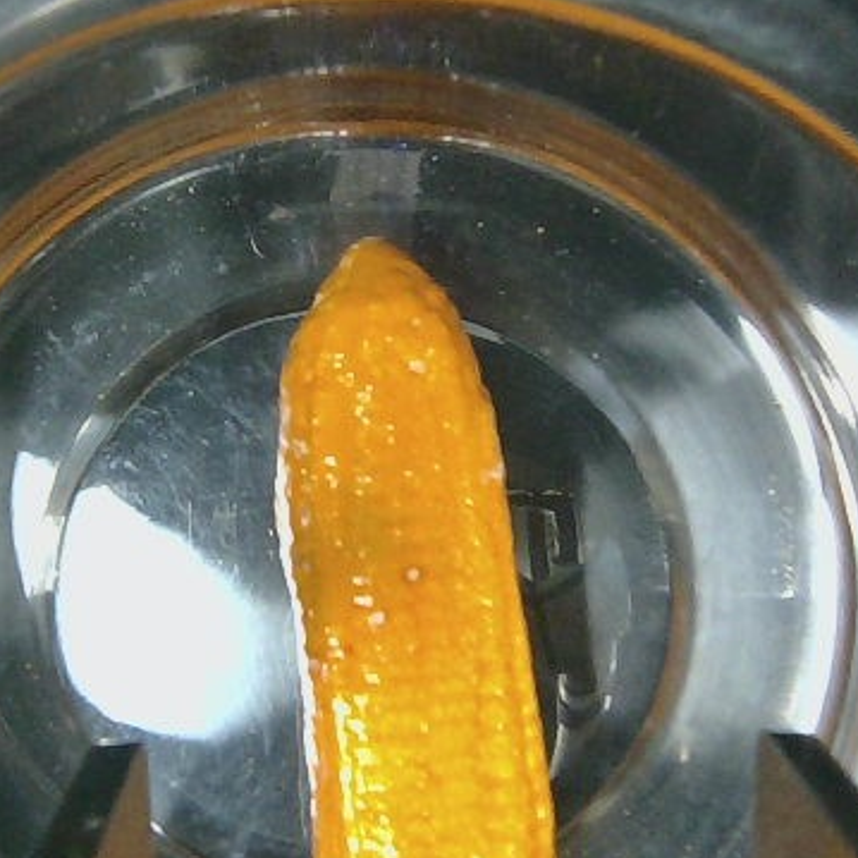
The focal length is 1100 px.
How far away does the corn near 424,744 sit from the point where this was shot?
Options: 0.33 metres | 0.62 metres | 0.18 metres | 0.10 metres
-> 0.18 metres
